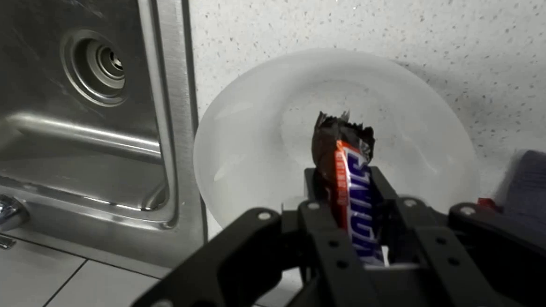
Which is nearest the camera out of the frosted bowl at x=245, y=138 and the surface at x=116, y=98?
the frosted bowl at x=245, y=138

What is the true 3D distance from the frosted bowl at x=245, y=138 to the surface at x=61, y=173?
about 13.6 in

what is distance of the surface at x=2, y=165 to the camera
about 20.1 in

Tell me: the surface at x=489, y=72 or the surface at x=81, y=56, which is nearer the camera?
the surface at x=489, y=72

